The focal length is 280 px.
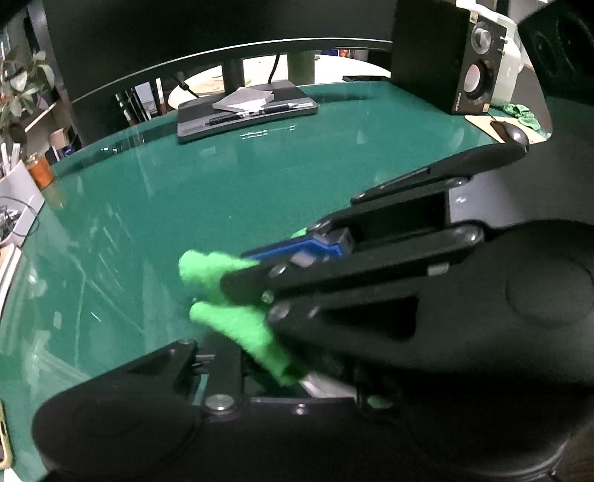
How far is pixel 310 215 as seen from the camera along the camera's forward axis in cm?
24.5

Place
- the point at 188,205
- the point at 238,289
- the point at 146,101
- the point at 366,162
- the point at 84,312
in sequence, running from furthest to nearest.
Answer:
1. the point at 146,101
2. the point at 366,162
3. the point at 188,205
4. the point at 84,312
5. the point at 238,289

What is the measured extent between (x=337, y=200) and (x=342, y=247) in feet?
0.54

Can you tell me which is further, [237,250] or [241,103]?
[241,103]

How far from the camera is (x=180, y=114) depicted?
0.39 m

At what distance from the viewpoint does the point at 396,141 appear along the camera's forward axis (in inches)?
13.24

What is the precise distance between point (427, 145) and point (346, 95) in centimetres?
20.8

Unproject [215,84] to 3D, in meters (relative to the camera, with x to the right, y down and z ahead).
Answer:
(-0.253, -0.503, 0.672)

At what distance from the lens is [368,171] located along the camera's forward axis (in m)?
0.29

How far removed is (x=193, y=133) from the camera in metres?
0.34

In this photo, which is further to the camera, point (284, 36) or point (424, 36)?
point (424, 36)

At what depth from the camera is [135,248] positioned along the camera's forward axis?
22.6 centimetres

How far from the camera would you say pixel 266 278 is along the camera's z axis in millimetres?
100

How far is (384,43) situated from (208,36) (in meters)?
0.28

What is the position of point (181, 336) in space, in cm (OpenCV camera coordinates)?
(-8.4, 5.7, 17.4)

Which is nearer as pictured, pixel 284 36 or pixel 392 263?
pixel 392 263

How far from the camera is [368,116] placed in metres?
0.39

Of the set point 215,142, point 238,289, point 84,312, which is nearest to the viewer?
point 238,289

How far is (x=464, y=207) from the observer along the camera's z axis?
6.8 cm

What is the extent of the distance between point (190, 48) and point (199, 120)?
118 mm

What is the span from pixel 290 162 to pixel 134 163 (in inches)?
9.04

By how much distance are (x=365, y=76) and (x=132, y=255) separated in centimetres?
77.5

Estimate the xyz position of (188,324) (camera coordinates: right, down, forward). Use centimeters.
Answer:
(-8.1, 5.0, 18.0)
